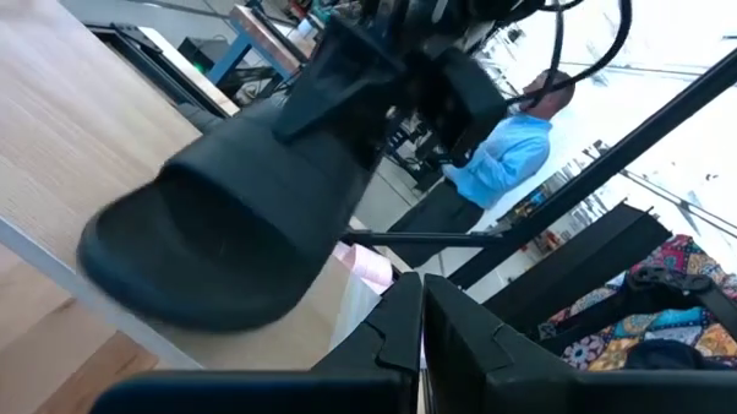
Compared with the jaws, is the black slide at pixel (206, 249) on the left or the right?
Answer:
Left
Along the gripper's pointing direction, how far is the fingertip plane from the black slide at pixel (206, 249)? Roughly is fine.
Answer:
9 centimeters
